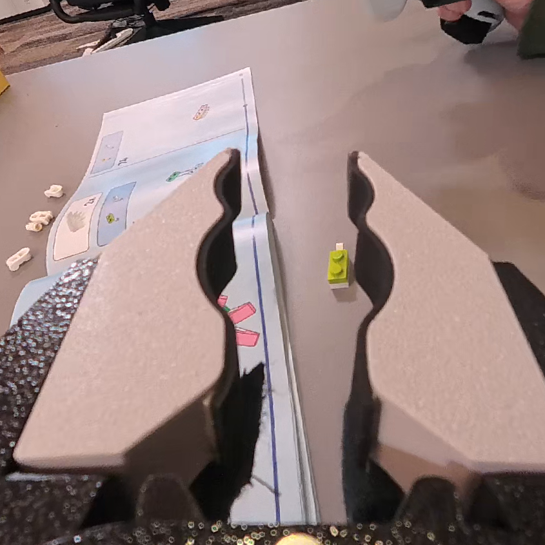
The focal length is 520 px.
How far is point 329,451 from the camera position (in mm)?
179

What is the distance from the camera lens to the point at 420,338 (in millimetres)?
80

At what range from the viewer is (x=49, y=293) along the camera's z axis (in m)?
0.090

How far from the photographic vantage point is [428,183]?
0.818 feet

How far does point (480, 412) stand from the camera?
0.070 meters

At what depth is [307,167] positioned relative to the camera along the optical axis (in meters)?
0.289
